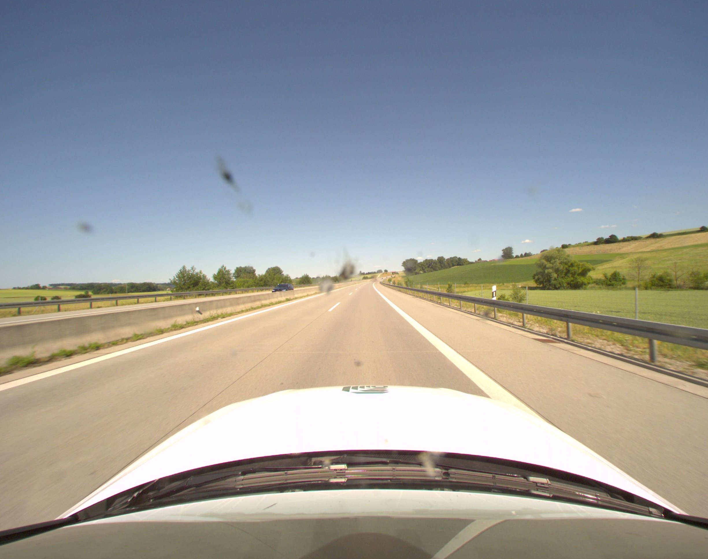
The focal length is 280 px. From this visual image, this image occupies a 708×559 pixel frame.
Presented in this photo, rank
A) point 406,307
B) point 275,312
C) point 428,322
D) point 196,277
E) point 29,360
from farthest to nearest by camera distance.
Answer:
1. point 196,277
2. point 406,307
3. point 275,312
4. point 428,322
5. point 29,360

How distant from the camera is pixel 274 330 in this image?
8865mm

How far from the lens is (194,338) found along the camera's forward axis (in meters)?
7.88

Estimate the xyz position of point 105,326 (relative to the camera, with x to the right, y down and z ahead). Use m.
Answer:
(-6.41, 1.18, 7.41)

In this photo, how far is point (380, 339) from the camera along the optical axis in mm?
7354

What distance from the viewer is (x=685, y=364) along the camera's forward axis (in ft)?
15.2

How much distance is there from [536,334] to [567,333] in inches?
33.9

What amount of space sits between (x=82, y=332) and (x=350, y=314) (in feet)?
28.8

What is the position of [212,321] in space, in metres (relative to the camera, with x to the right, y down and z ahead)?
(-5.74, 1.67, 11.54)

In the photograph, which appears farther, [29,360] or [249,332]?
[249,332]

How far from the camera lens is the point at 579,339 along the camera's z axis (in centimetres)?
660

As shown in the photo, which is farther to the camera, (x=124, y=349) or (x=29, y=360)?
(x=124, y=349)

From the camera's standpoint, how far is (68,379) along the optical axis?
182 inches

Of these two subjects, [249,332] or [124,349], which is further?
[249,332]

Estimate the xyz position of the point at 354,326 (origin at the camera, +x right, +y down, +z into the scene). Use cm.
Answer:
(4, 157, 953)

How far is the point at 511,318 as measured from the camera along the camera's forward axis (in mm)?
10654

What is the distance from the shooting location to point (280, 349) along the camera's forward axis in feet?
21.3

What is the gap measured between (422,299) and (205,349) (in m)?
18.4

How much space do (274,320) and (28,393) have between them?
7.44 metres

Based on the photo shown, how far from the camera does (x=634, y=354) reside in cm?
530

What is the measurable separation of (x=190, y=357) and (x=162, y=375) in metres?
1.18

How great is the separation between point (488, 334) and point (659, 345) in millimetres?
3308

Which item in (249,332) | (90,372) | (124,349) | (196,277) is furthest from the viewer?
(196,277)
